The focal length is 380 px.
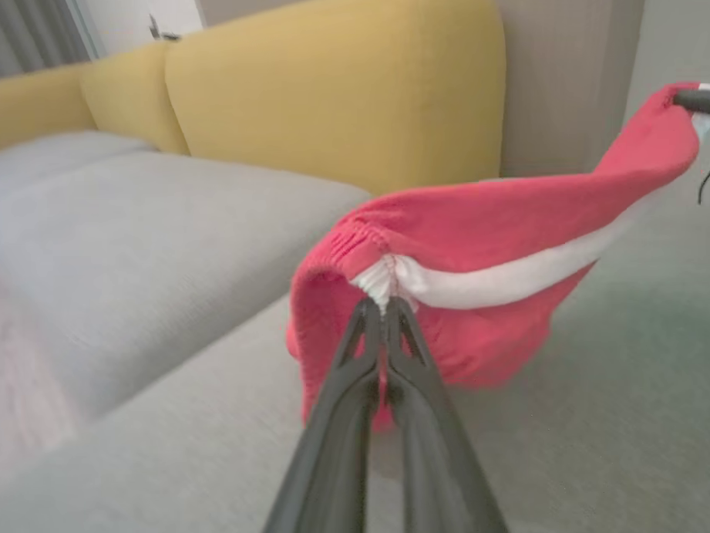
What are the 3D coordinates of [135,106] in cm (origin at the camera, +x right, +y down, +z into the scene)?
(-90.3, -65.9, 161.6)

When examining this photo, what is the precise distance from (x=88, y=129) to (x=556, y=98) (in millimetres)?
2455

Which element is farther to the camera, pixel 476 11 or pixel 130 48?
pixel 130 48

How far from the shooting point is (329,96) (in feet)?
2.58

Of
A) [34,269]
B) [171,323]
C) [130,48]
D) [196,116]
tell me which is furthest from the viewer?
[130,48]

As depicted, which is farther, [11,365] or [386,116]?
[11,365]

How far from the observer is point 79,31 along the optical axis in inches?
107.47

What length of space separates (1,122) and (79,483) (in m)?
2.60

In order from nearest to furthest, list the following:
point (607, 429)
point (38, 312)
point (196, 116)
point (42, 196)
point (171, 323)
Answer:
point (607, 429)
point (171, 323)
point (38, 312)
point (42, 196)
point (196, 116)

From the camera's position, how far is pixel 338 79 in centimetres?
75.3

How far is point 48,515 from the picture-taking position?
24.0 centimetres

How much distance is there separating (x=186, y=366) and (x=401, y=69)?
57.1 cm

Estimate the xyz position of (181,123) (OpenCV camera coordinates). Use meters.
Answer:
(-0.618, -0.514, 1.402)

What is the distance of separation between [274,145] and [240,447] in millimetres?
894

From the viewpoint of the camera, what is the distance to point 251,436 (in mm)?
256

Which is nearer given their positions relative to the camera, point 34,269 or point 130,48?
point 34,269

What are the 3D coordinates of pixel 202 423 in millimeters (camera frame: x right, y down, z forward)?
(-111, 115, 278)

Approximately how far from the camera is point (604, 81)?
700mm

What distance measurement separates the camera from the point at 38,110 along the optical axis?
2.10 metres

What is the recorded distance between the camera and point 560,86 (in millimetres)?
740

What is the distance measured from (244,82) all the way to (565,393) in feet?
3.38

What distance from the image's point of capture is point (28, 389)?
91.5 centimetres

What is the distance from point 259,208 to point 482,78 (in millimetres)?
491
